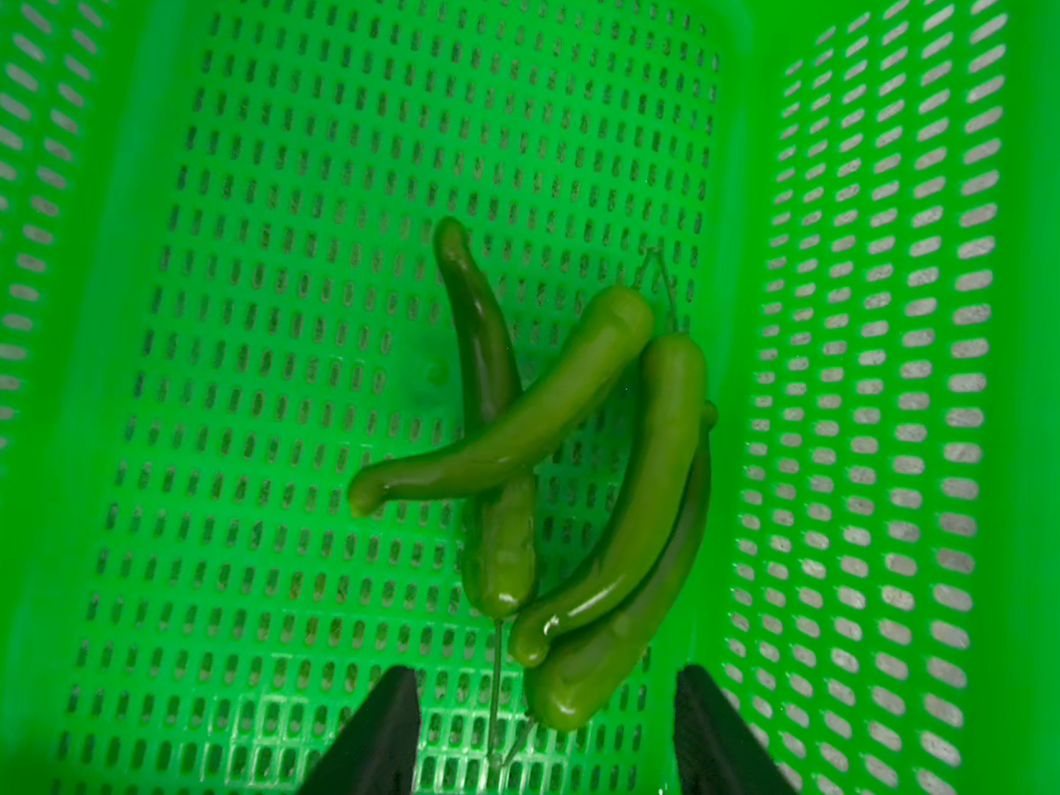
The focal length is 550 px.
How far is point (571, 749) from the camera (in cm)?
17.1
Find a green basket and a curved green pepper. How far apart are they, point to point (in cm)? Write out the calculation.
Green basket: at (140, 105), depth ≈ 15.8 cm
Curved green pepper: at (606, 578), depth ≈ 15.2 cm
Difference in the image plane ≈ 18.2 cm
Depth difference = 15.8 - 15.2 = 0.6 cm
Straight-line distance = sqrt(difference in the image plane^2 + depth difference^2) = sqrt(18.2^2 + 0.6^2) = 18.2 cm
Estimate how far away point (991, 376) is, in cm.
11.7
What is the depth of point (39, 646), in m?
0.147
